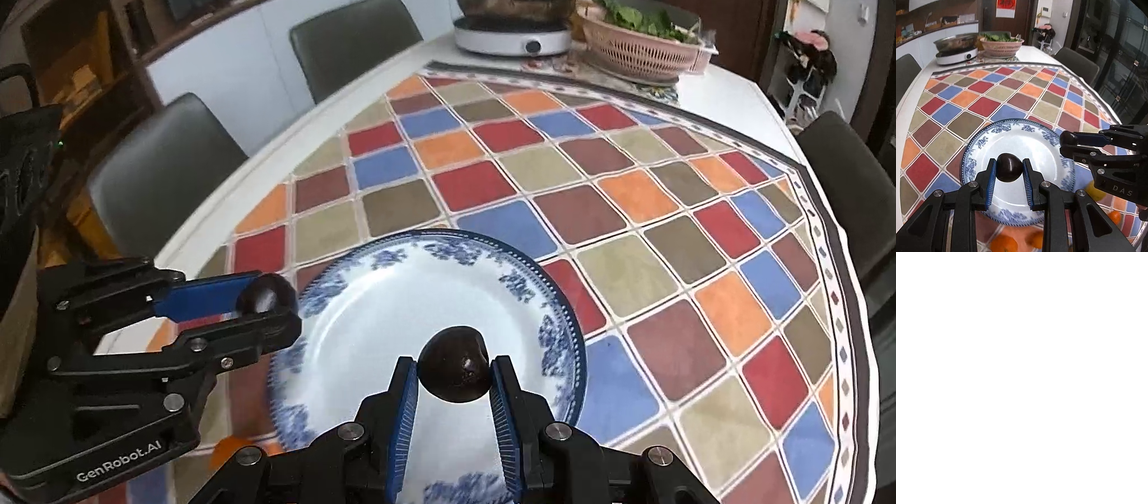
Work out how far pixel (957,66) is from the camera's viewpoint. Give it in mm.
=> Approx. 471 mm
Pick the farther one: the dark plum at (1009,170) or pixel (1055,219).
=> The dark plum at (1009,170)
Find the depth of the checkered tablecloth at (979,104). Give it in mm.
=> Approx. 307 mm
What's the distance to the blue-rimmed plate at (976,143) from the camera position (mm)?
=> Approx. 218 mm
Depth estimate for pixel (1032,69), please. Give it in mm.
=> Approx. 521 mm
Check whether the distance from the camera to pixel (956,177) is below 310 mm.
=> Yep
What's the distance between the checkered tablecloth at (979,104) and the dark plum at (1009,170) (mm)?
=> Approx. 248 mm
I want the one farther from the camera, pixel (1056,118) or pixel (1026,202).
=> Pixel (1056,118)
